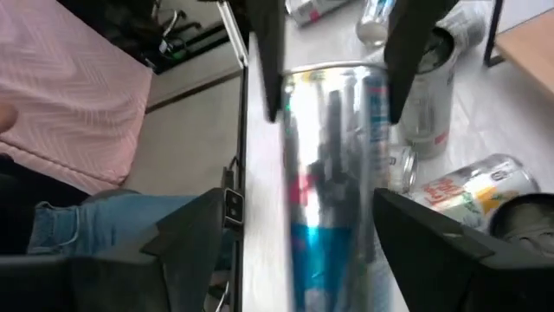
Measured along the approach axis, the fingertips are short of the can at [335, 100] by 2.8 centimeters.
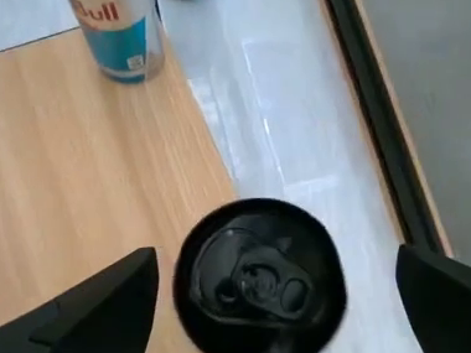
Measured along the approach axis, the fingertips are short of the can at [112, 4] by 15.9 centimeters.
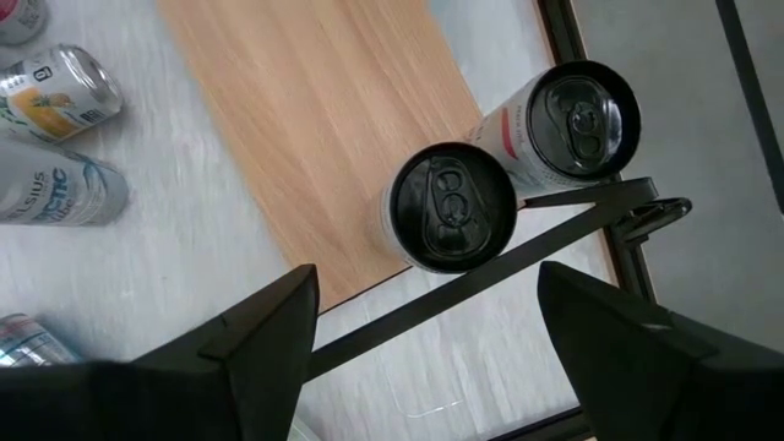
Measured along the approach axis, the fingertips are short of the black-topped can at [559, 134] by 8.0 centimeters.
